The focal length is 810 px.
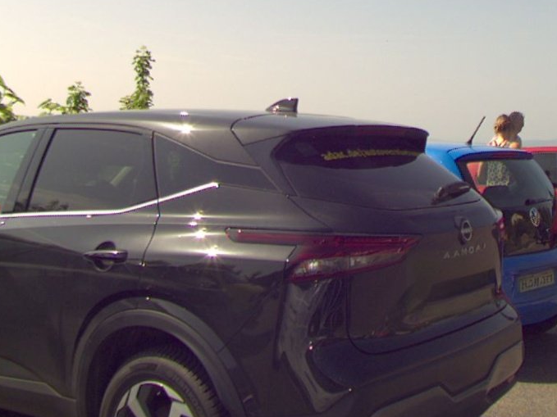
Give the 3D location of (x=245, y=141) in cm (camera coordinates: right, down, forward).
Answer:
(-12, -25, 303)

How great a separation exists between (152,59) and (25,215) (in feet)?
36.9

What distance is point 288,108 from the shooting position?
365cm

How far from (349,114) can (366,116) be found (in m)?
0.21

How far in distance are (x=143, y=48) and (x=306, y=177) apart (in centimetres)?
1223

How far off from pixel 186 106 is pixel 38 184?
773 millimetres

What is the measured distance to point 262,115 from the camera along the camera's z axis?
3.29 meters

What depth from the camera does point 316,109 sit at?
3713 millimetres

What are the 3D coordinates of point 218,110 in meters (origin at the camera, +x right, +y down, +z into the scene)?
(-0.25, -0.40, 3.38)

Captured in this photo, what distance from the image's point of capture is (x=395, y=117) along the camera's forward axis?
3696 millimetres

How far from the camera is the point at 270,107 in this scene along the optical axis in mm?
3502

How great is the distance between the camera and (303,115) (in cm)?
334

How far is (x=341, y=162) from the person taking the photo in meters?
3.19

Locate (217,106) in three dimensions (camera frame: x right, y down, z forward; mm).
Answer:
(-283, -465, 3760)

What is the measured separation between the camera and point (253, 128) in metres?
3.17

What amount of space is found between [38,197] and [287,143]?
4.27ft

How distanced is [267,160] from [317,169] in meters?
0.19

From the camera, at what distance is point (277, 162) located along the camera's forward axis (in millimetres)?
2951
